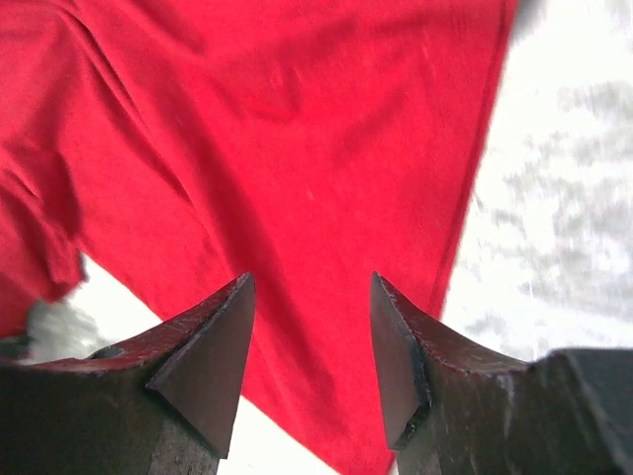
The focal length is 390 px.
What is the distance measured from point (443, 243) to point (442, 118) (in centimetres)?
7.4

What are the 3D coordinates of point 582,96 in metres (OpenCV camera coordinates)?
(0.136, -0.073, 0.202)

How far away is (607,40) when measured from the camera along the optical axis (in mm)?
195

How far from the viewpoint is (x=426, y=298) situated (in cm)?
24.0

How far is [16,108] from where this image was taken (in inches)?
13.46

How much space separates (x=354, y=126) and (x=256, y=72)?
0.079 m

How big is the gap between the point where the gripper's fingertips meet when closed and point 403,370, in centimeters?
7.1

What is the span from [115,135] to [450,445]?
33.0cm

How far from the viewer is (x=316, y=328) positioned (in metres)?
0.267

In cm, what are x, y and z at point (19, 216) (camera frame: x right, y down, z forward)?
(-26.2, -1.6, 32.9)

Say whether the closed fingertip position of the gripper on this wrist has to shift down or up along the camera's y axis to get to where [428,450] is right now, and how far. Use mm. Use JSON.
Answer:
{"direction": "down", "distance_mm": 20}

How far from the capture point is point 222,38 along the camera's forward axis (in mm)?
269

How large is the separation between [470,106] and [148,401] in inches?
8.59

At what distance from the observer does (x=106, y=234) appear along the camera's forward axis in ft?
1.074

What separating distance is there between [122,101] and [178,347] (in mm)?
281

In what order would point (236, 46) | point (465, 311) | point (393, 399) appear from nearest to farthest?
point (393, 399) < point (465, 311) < point (236, 46)

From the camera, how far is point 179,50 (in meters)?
0.280

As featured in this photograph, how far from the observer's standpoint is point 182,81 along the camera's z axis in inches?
11.15

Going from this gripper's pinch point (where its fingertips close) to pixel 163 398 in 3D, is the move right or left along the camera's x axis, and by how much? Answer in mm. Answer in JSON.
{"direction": "left", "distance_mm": 23}

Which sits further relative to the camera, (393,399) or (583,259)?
(583,259)

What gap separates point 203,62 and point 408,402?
0.273 m

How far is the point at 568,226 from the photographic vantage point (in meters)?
0.212

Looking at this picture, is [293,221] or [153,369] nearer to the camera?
[153,369]

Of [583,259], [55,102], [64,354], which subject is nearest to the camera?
[583,259]

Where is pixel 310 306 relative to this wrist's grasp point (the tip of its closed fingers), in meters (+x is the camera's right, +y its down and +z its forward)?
(-0.004, 0.030, 0.118)

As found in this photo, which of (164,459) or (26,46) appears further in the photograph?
(26,46)

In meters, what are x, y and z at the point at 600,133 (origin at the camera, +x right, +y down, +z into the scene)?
(0.145, -0.054, 0.201)
